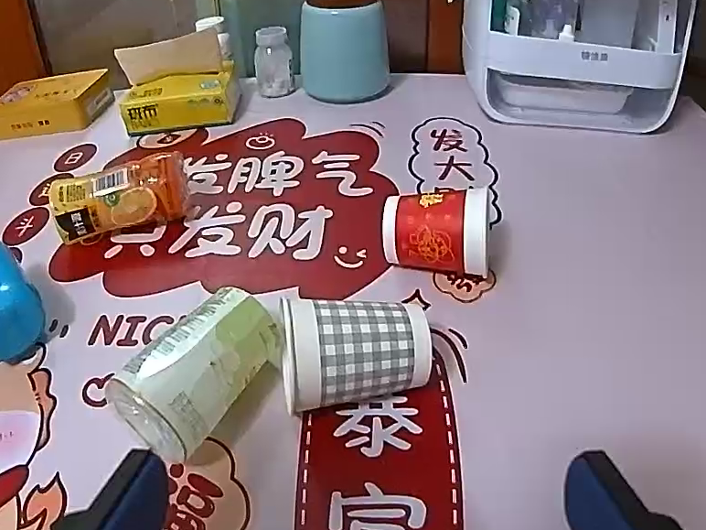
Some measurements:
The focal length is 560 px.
Q1. If the photo is rotated 180 degrees, on which side of the grey checked paper cup at [356, 354] does the pale green bottle at [196, 373] appear, left or right?
A1. Right.

Q2. Sorting the image centre and the orange drink can at [118, 199] by x ascending, which comes first, the object or the centre?
A2. The object.

